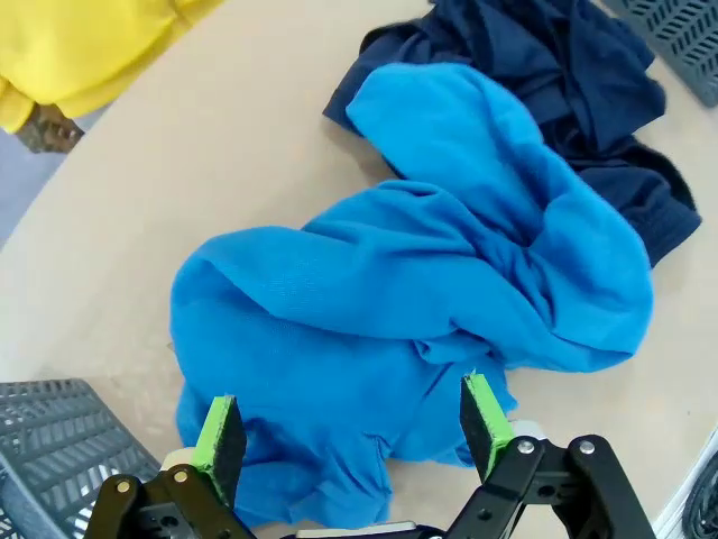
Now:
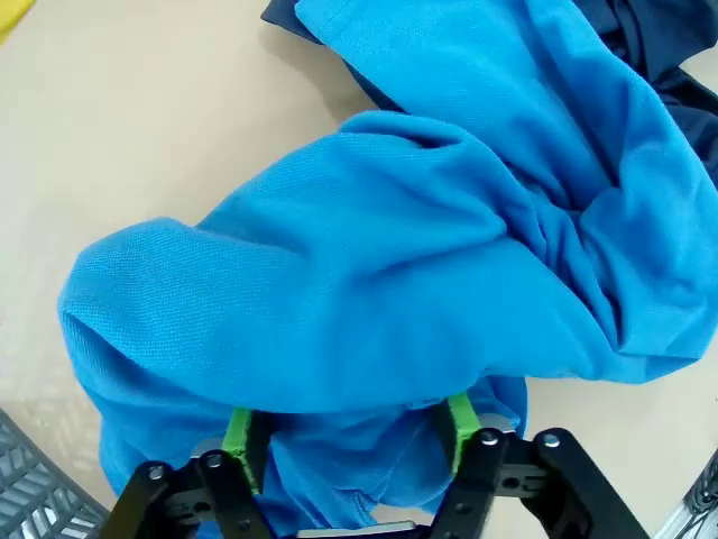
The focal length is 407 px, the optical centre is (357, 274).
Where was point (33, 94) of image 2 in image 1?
[143, 146]
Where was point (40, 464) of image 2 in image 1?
[117, 426]
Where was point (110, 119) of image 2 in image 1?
[209, 174]
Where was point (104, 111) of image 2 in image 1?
[205, 168]
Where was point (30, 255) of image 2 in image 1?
[137, 264]
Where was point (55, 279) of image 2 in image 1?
[157, 283]
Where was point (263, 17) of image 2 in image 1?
[323, 113]
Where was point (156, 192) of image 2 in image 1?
[243, 228]
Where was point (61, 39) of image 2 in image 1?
[166, 107]
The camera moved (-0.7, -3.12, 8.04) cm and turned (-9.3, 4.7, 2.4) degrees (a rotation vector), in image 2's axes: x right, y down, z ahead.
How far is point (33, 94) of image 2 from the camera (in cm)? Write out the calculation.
Match in image 1: (143, 146)
Lens distortion: too large to triangulate
Depth by eye ≈ 15.9 cm
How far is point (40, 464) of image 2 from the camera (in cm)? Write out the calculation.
Match in image 1: (117, 426)
Lens distortion: too large to triangulate
Depth by eye ≈ 16.3 cm
